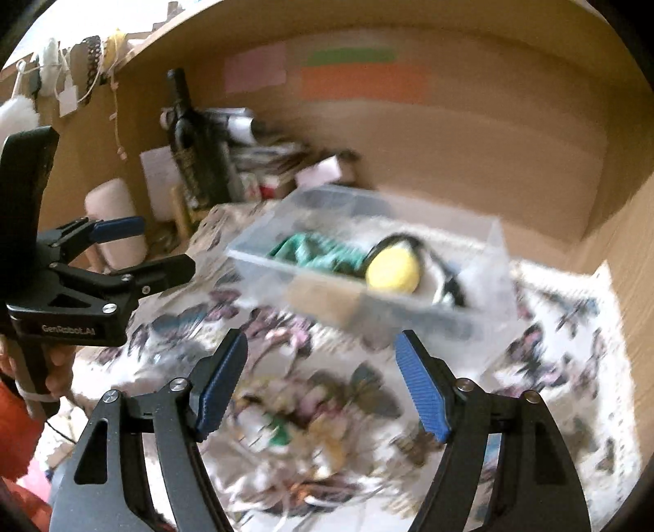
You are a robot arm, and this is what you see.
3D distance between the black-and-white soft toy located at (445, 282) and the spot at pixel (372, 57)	33.8 centimeters
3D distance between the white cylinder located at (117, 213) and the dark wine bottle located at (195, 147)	16.6 centimeters
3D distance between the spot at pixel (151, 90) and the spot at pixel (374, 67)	40.8 centimeters
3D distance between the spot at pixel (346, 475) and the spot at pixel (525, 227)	42.4 centimeters
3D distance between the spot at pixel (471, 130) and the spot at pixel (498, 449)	38.6 centimeters
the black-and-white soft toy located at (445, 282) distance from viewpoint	22.5 centimeters
